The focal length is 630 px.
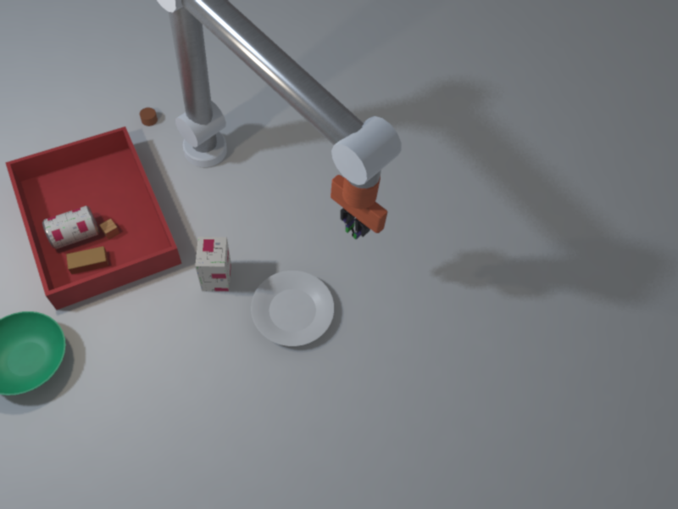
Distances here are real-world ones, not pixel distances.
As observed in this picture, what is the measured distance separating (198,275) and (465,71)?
1.05 m

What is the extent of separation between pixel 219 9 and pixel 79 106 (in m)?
0.76

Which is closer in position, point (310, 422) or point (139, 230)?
point (310, 422)

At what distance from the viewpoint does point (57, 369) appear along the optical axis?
1.33 m

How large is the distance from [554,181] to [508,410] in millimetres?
679

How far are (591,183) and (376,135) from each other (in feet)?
2.96

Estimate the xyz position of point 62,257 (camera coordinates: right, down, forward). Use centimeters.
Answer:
(-66.5, 0.7, 151.1)

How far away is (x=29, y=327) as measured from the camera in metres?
1.40

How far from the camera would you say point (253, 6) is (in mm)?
2001

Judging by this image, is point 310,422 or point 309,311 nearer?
point 310,422

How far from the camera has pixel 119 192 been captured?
5.297 feet

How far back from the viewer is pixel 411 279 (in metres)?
1.55

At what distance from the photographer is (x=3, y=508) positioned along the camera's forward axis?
4.051ft

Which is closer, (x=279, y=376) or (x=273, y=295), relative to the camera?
(x=279, y=376)

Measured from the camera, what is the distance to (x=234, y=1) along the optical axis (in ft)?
6.58

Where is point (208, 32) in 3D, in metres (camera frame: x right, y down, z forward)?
(-0.401, -0.679, 1.928)

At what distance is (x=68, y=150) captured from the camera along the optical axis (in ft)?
5.24
